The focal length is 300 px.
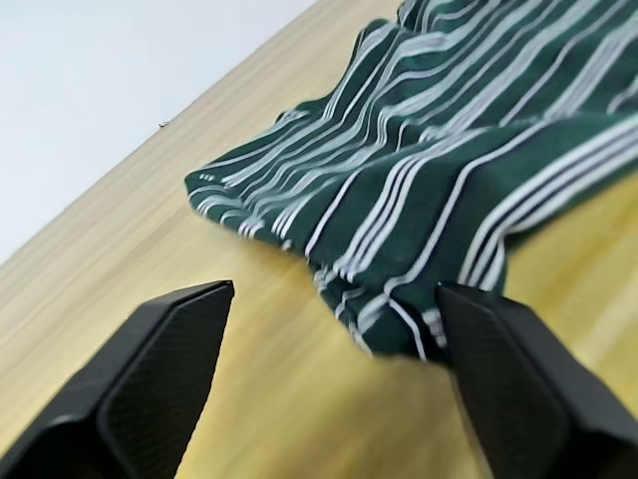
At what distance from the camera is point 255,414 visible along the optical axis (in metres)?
0.11

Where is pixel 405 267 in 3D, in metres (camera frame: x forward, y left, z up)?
(0.098, -0.027, -0.003)

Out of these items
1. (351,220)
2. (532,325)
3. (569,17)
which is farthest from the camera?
(569,17)

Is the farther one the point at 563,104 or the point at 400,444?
the point at 563,104

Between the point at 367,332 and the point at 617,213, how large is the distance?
89 millimetres

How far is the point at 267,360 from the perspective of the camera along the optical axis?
0.409 ft

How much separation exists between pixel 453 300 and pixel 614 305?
0.04 m

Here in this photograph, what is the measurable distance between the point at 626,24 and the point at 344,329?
0.648 ft

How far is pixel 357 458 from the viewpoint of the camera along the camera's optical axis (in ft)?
0.29

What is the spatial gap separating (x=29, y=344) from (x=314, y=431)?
28.3 centimetres

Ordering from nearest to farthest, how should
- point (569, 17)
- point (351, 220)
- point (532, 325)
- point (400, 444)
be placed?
point (532, 325), point (400, 444), point (351, 220), point (569, 17)

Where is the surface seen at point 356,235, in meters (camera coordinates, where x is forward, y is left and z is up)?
(0.112, -0.012, 0.009)

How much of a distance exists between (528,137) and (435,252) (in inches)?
2.05

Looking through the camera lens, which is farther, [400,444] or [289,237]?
[289,237]

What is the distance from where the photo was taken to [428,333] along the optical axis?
0.291 feet

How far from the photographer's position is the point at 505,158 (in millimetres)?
100

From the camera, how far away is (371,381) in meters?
0.10

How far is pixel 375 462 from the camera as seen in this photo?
0.281ft

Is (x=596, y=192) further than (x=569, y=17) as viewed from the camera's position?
No

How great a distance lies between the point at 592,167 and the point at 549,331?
2.70 inches

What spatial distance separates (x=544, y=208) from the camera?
3.80 inches

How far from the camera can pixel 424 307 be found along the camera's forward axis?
90 millimetres

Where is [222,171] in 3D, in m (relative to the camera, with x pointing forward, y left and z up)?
(0.236, 0.079, 0.069)
